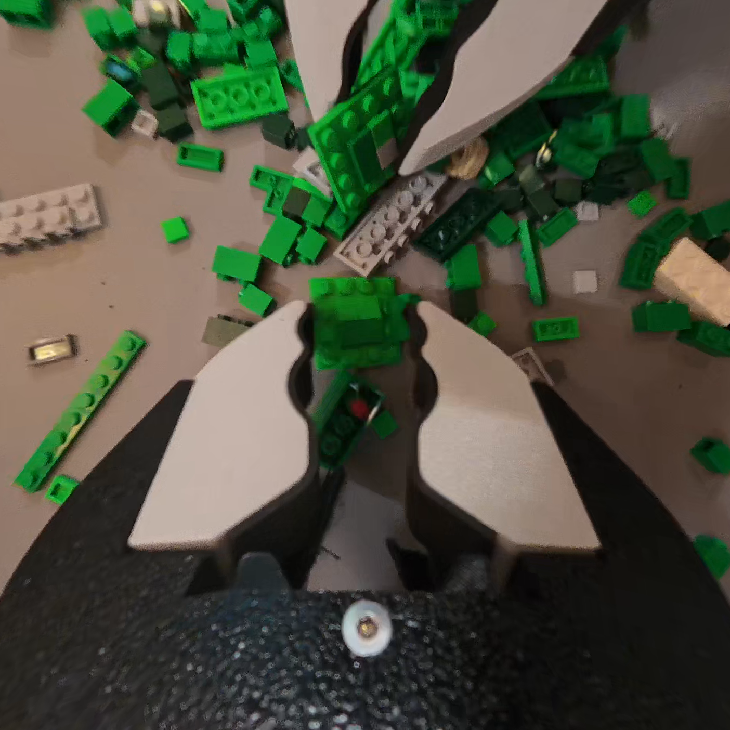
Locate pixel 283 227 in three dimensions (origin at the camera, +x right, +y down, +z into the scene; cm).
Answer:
(-2.9, -5.1, 14.8)

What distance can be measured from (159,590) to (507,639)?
4.5cm

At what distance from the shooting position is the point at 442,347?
4.17 inches

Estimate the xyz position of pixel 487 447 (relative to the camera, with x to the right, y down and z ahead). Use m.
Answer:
(0.023, 0.015, 0.080)

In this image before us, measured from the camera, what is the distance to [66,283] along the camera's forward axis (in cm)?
15.2

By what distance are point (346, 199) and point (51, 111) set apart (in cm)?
12.1

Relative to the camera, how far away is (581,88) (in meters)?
0.152

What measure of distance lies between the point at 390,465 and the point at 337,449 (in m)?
0.021

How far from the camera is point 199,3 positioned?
0.474 ft

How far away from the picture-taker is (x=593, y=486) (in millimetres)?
73

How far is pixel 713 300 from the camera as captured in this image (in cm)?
15.1

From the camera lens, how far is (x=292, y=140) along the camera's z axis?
15.2 centimetres

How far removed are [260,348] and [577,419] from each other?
7.3cm

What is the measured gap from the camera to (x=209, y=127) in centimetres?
14.9

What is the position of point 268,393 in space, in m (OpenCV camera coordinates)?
(-0.021, 0.006, 0.091)

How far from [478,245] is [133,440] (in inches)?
5.21

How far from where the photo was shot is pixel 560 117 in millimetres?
154
